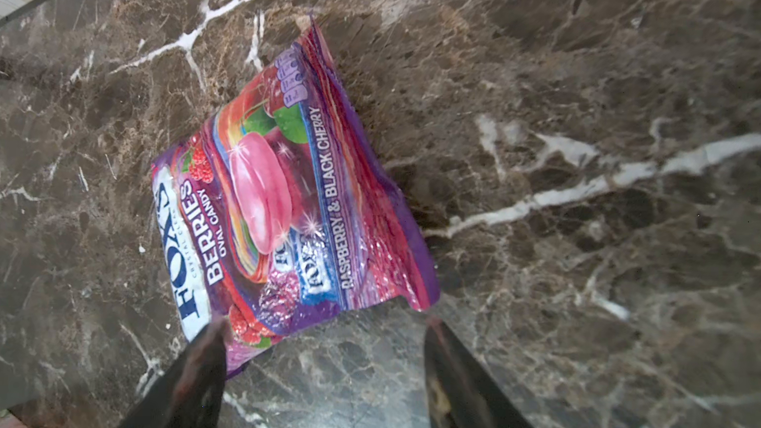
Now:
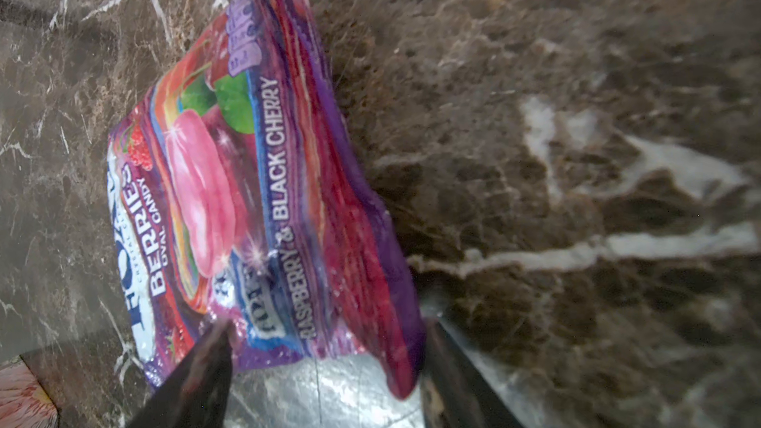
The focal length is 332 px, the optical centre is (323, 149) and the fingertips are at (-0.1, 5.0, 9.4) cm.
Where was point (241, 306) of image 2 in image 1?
[297, 269]
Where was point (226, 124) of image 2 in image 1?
[285, 139]
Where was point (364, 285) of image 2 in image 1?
[389, 237]
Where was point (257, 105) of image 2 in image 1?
[308, 124]
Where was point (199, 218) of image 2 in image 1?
[258, 211]
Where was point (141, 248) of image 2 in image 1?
[196, 248]
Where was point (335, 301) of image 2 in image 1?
[368, 254]
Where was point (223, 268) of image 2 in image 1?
[283, 242]
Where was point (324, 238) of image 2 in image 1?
[362, 206]
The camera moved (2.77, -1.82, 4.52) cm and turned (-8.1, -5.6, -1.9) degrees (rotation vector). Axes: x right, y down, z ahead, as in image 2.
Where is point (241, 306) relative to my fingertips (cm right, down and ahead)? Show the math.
In image 1: (297, 269)
Lens distortion: small
With the camera's turn undone = (297, 269) rotated by (8.1, 5.6, 1.9) degrees = (327, 218)
Parallax in y = 218 − 306 = -88 px
Pixels from centre = 218 − 149 = 69 px
Depth = (focal length × move down − pixels from centre × move ahead) / parallax = (332 × (-1.82) − 69 × 4.52) / (-88) = (-604.24 − 311.88) / (-88) = -916.12 / (-88) = 10.4 cm
Right of the camera ≈ -2.6 cm
Down from the camera ≈ 4.6 cm
From the fingertips = (right, down, depth) − fingertips = (-2.6, 4.6, 10.4) − (-0.1, 5.0, 9.4) = (-2.5, -0.4, 1.0) cm
Between the fingers? maybe
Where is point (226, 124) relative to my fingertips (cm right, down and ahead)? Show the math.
In image 1: (285, 139)
Lens distortion: small
With the camera's turn undone = (285, 139) rotated by (8.1, 5.6, 1.9) degrees = (318, 91)
Parallax in x = 318 − 226 = 92 px
Pixels from centre = 318 − 323 = -5 px
Depth = (focal length × move right − pixels from centre × move ahead) / parallax = (332 × 2.77 − (-5) × 4.52) / 92 = (919.64 − (-22.6)) / 92 = 942.24 / 92 = 10.2 cm
Right of the camera = (x − centre x) × depth / focal length = (226 − 323) × 10.2 / 332 = -3.0 cm
Down from the camera = (y − centre y) × depth / focal length = (124 − 149) × 10.2 / 332 = -0.8 cm
From the fingertips = (right, down, depth) − fingertips = (-3.0, -0.8, 10.2) − (-0.1, 5.0, 9.4) = (-2.9, -5.8, 0.8) cm
Between the fingers? no
